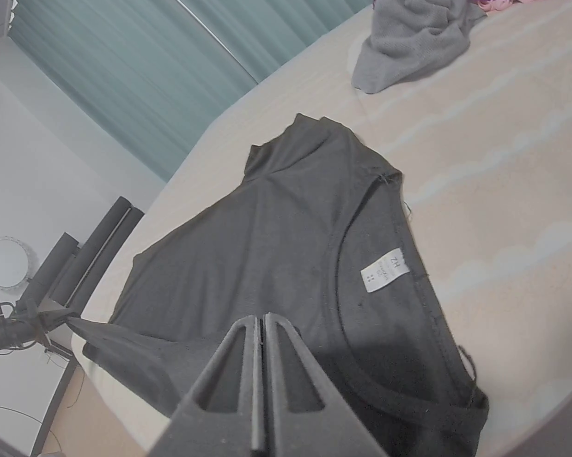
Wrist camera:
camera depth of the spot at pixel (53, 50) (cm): 120.9
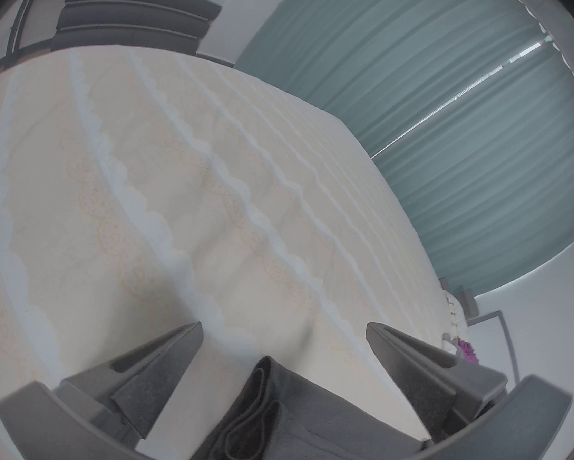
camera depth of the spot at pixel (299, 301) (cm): 13.5
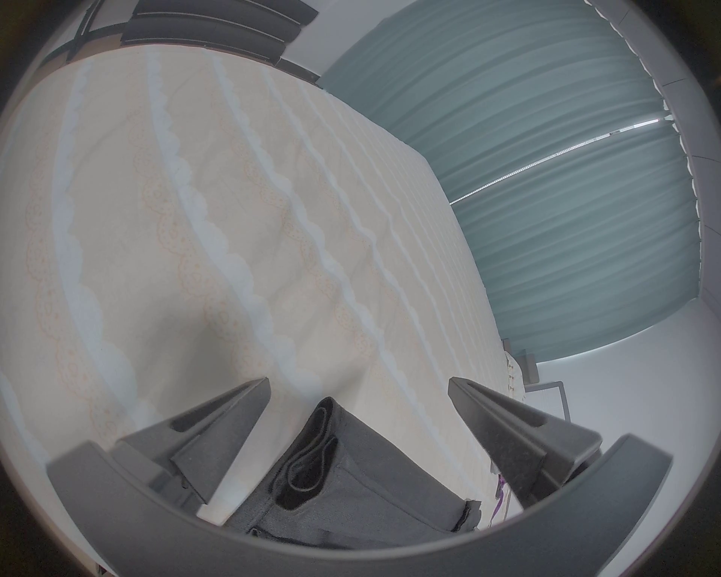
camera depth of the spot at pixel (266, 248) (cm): 12.3
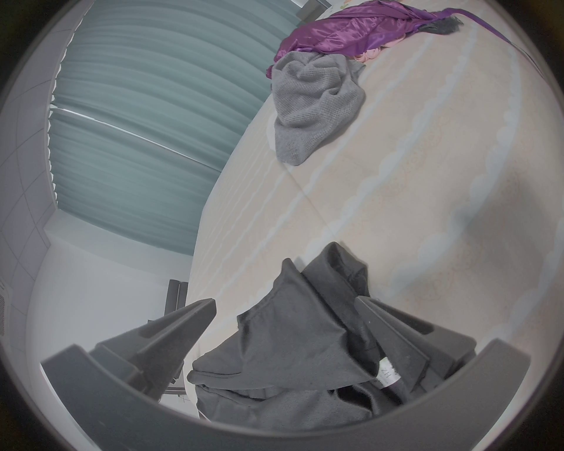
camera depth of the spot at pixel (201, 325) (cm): 6.8
